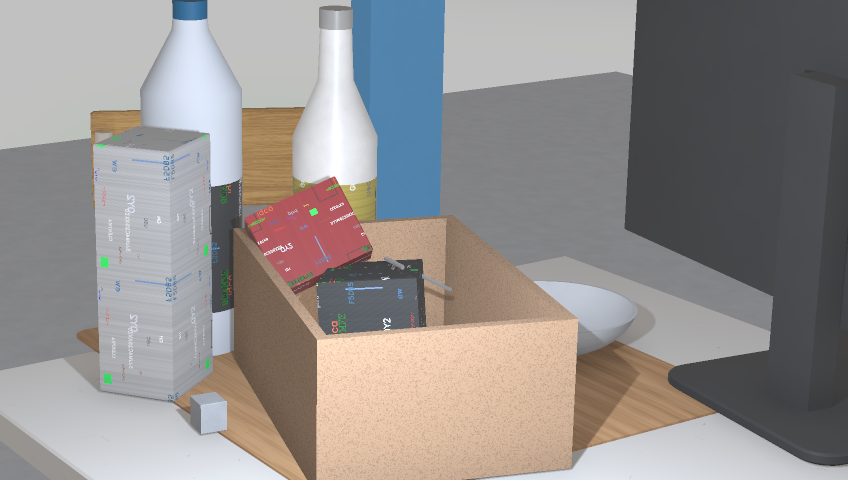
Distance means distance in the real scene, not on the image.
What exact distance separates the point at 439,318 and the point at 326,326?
8.99 inches

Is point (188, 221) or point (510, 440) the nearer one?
point (510, 440)

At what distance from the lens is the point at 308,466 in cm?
132.5

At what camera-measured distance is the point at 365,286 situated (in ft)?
4.613

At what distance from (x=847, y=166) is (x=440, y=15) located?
2758 millimetres

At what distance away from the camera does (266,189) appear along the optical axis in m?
2.909

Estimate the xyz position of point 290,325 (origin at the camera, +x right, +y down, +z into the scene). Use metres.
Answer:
(-0.101, 0.065, 1.354)

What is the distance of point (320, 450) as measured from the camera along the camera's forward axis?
1.298 metres

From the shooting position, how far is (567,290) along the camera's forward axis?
1.694 m

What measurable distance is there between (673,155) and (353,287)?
0.384m

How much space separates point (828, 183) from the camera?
140.8 cm

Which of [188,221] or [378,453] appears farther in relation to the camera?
[188,221]

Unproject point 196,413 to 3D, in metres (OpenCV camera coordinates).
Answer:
(-0.180, 0.137, 1.417)

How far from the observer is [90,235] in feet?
17.090

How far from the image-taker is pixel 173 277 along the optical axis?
145.2cm

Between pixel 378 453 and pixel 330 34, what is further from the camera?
pixel 330 34

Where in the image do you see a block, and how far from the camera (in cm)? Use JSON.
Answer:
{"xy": [208, 413], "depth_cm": 141.1}

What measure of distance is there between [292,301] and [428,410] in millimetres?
136
